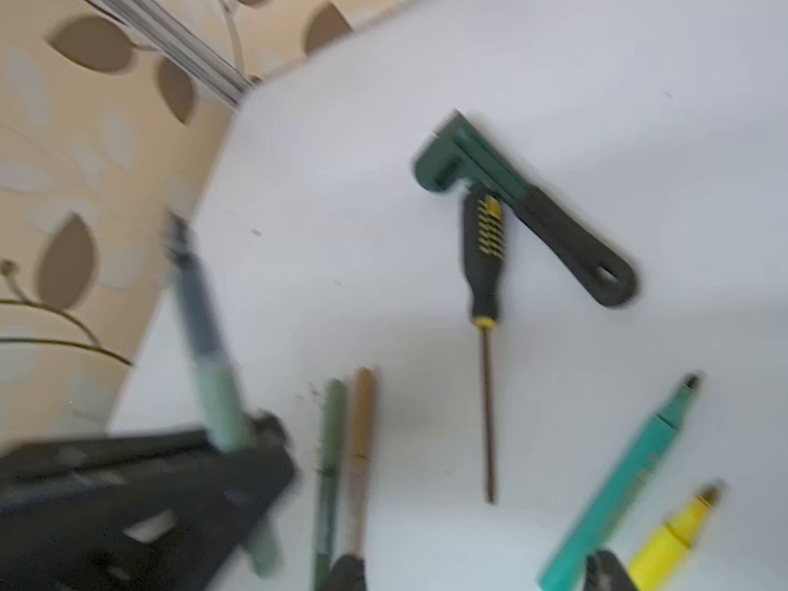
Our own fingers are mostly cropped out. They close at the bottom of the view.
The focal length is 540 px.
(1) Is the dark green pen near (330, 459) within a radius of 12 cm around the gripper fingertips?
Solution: No
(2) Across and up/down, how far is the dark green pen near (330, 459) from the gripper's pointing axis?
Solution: Left: 9.4 cm, then down: 17.9 cm
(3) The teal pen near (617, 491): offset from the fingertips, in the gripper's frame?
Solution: Right: 6.8 cm, then down: 10.7 cm, then forward: 11.8 cm
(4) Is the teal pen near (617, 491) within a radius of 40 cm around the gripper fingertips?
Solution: Yes
